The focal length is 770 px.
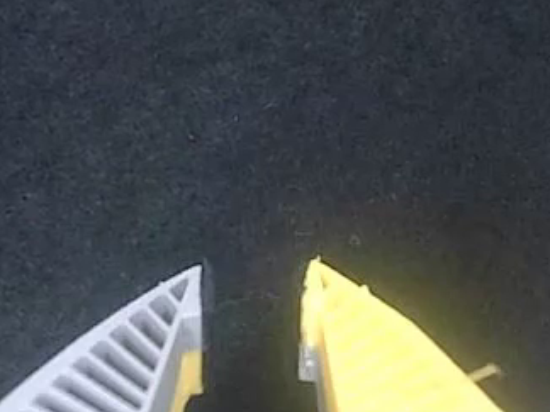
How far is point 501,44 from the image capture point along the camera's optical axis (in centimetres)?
20.1

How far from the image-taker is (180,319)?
12.3cm

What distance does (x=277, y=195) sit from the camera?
178mm

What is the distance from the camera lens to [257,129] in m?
0.178

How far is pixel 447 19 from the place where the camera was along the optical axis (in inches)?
7.74

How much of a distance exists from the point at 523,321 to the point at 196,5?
0.367 ft

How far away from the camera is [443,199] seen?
19.1 centimetres

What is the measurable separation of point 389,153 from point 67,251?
3.10 inches

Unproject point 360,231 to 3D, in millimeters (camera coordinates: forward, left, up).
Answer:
(183, -20, -6)

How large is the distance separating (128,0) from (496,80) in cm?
9.5

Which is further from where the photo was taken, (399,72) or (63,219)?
(399,72)

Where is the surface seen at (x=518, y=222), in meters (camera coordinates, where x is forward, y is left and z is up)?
(0.197, -0.062, -0.004)

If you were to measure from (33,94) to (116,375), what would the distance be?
0.079 meters

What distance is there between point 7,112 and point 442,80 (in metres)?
0.104

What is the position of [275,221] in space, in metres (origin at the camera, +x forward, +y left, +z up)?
(0.177, 0.000, -0.003)

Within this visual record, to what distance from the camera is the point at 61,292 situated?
16.2cm

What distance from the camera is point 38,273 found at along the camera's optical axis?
0.529 ft

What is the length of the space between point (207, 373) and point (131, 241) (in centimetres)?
3.3

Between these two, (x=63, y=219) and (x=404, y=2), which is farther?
(x=404, y=2)

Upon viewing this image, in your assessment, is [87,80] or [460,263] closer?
[87,80]

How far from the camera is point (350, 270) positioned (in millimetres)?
181
